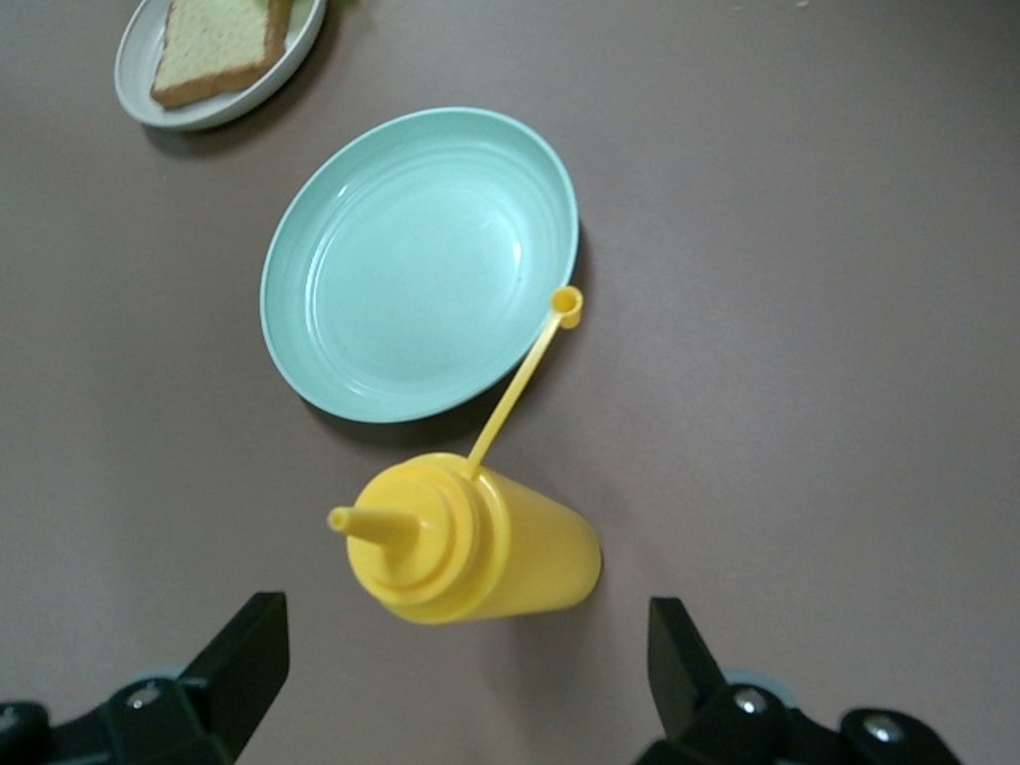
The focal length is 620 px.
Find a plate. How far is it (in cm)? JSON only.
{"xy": [419, 255], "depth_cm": 37.3}
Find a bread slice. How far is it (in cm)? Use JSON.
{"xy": [220, 43], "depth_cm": 47.6}
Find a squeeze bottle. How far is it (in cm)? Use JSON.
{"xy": [451, 542], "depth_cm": 15.7}
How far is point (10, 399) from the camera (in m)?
0.46
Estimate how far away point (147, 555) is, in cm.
37.7
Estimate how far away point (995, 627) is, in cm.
23.6
